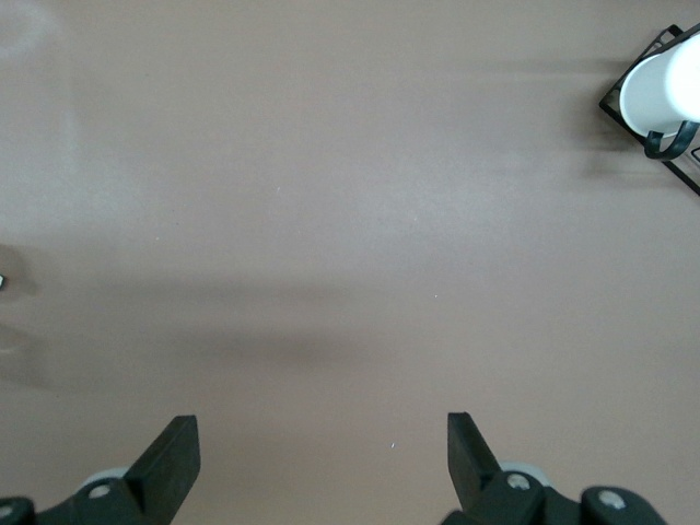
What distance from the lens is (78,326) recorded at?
60.7cm

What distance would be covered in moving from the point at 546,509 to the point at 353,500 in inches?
23.33

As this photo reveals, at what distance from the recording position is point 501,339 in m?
0.59

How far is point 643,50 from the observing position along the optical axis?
55.3cm

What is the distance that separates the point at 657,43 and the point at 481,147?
0.26 meters

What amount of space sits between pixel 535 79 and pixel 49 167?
681 millimetres

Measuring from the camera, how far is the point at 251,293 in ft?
1.95

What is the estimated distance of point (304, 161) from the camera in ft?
1.90

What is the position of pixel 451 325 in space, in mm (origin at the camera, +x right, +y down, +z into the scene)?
(137, 85, 589)

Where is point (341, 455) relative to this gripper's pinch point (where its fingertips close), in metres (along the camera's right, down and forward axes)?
(-0.005, 0.217, 0.445)

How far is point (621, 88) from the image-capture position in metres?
0.50

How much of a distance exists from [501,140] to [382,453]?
0.47 metres

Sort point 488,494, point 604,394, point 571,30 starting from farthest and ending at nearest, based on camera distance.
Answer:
point 604,394, point 571,30, point 488,494

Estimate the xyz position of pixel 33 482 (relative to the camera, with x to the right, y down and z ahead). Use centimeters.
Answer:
(-47.5, 32.5, 62.5)

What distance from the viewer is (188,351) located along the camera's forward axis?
0.60m

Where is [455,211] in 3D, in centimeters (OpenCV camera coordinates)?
(14.0, -7.2, 57.7)

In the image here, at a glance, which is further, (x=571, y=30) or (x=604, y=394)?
(x=604, y=394)

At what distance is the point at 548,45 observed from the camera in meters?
0.56

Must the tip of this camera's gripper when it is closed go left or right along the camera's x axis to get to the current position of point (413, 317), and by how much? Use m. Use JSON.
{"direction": "right", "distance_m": 0.096}

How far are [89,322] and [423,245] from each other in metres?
0.49

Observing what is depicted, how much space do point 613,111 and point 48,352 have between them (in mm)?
856

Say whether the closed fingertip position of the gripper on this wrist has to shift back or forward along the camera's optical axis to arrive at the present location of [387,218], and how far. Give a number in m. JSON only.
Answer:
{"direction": "forward", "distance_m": 0.417}

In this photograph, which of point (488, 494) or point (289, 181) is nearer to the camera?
point (488, 494)

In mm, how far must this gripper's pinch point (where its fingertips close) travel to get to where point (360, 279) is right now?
427

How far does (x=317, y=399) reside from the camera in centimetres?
60.4

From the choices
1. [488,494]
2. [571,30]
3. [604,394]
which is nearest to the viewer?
[488,494]
